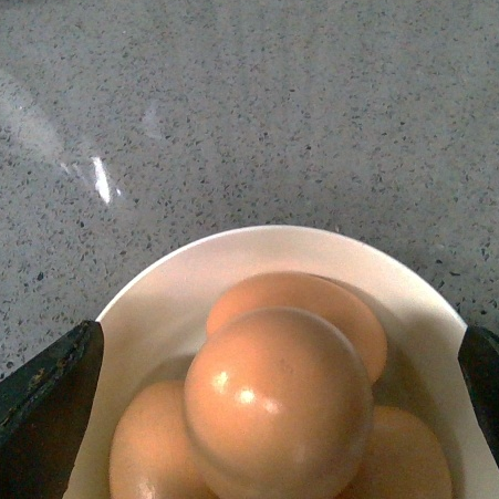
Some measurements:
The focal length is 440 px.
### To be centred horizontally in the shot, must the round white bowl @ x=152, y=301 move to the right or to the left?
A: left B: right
B

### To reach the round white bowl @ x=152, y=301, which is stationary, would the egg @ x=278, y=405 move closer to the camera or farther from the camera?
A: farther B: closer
A

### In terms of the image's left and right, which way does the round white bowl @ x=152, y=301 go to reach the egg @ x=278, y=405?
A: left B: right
B

